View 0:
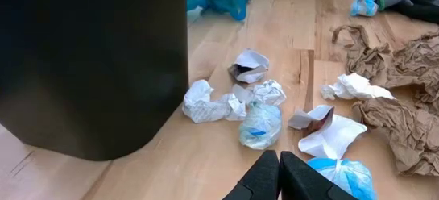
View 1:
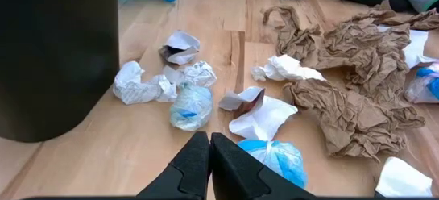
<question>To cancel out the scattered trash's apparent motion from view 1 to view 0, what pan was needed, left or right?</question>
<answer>right</answer>
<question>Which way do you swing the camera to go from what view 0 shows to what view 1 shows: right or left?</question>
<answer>right</answer>
